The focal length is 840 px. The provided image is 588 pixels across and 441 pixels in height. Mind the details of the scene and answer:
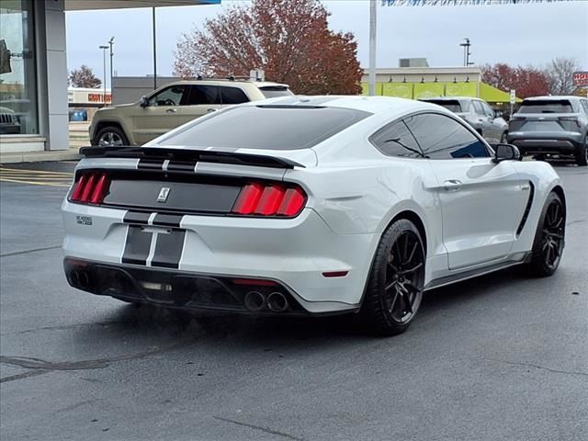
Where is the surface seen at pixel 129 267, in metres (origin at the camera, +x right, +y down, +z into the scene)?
(-0.98, 0.28, 5.01)

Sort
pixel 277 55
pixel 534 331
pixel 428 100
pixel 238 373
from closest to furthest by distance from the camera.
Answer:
pixel 238 373 < pixel 534 331 < pixel 428 100 < pixel 277 55

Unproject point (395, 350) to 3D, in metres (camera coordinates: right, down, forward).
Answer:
(0.61, 0.78, 5.06)

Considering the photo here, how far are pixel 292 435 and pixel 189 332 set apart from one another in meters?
1.85

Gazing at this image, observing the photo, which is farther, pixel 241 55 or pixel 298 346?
pixel 241 55

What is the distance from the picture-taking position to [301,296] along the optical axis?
15.7 ft

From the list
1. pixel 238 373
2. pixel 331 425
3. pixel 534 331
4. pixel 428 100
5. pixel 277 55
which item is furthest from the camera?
pixel 277 55

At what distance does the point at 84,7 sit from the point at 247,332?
74.2 feet

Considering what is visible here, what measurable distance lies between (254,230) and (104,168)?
1.21 meters

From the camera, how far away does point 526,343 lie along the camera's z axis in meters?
5.24

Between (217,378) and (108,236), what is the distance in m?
1.19

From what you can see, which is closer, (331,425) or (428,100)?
(331,425)

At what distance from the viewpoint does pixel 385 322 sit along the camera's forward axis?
521cm

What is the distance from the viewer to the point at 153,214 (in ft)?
16.3

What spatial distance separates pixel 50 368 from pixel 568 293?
13.2ft

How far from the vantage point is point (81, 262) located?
17.2 ft

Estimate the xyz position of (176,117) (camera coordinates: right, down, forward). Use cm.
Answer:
(-262, -231, 1878)

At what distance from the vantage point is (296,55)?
4300 centimetres

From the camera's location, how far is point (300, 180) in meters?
4.74

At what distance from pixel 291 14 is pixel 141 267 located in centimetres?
3939

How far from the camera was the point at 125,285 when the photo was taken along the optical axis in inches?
202

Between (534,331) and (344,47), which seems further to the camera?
(344,47)

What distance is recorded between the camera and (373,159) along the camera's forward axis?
5.38 metres
